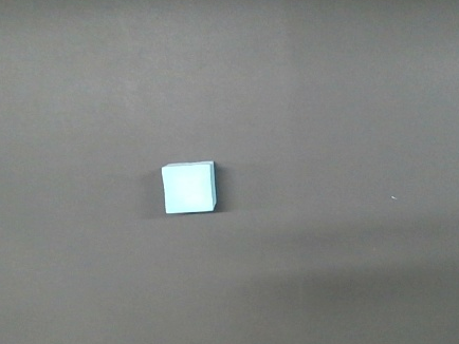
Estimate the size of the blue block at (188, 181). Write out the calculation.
Real size ≈ 6.2 cm
Edge pixels: (187, 162), (191, 212)
Size in the image = √((191 - 187)² + (212 - 162)²) = 50 px
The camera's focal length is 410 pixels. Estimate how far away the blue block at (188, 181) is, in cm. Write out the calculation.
Distance from the camera = focal length · real size / size in the image = 410 · 6.2 / 50 = 50.8 cm
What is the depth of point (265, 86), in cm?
54.3
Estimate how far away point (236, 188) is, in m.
0.572
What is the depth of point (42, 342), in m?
0.622
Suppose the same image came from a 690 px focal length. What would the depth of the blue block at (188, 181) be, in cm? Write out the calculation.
Distance from the camera = focal length · real size / size in the image = 690 · 6.2 / 50 = 85.6 cm
